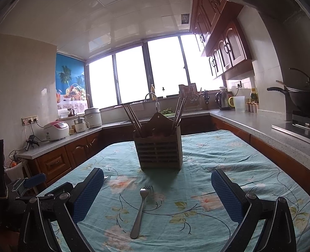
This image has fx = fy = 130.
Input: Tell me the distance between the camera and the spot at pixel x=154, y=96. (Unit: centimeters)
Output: 200.7 centimetres.
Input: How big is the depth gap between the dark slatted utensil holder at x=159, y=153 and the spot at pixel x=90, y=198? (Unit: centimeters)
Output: 32.3 centimetres.
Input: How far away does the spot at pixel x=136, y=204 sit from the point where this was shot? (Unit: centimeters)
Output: 25.4 centimetres.
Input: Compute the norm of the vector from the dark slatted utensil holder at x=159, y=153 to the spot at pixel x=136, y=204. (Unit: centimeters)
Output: 18.3 centimetres.
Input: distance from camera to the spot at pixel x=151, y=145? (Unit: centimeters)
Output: 40.3 centimetres.
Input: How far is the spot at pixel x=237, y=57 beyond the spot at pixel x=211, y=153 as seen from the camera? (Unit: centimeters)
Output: 43.4 centimetres.
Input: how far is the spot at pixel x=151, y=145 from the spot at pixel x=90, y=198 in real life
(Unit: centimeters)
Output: 32.8 centimetres.
